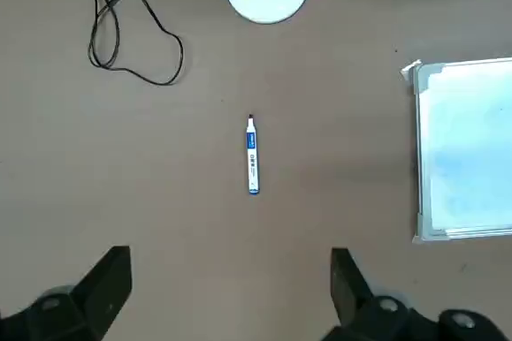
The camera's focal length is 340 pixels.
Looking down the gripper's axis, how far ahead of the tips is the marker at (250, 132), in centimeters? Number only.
43.0
